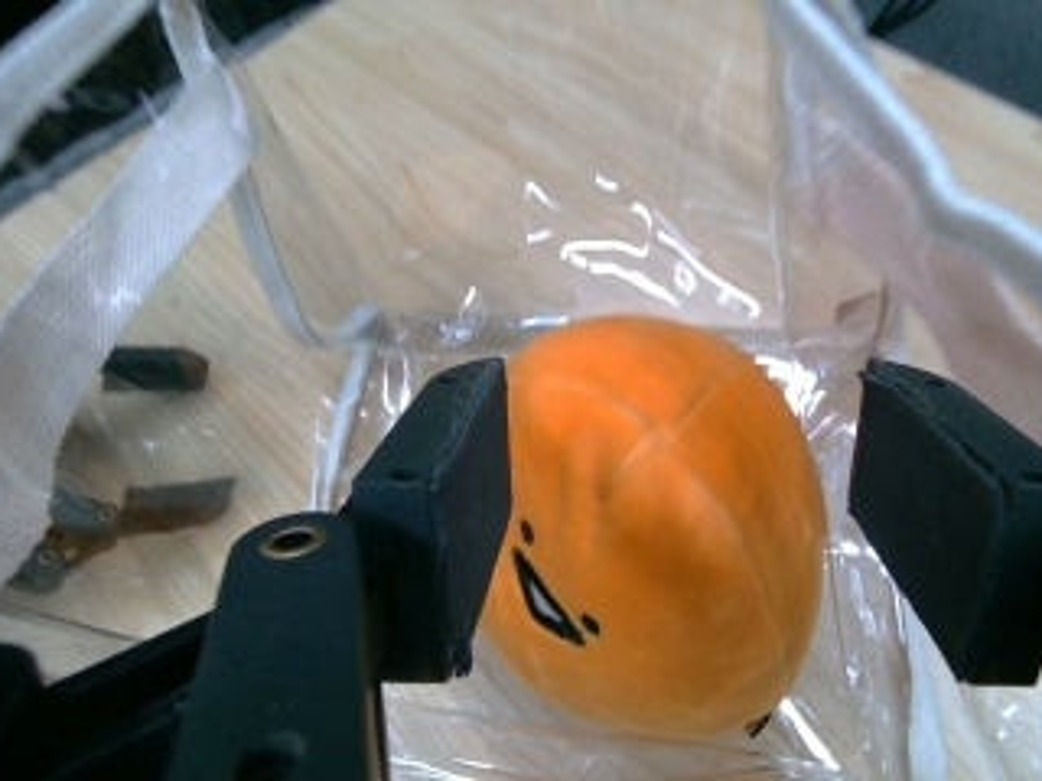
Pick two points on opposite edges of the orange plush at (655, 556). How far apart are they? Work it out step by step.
Actual size ≈ 10.3 cm
Edges: (639, 735), (678, 323)
Size in pixels = √((678 - 639)² + (735 - 323)²) = 414 px
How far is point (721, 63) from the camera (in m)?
0.40
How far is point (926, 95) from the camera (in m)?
0.38
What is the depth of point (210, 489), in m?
0.30
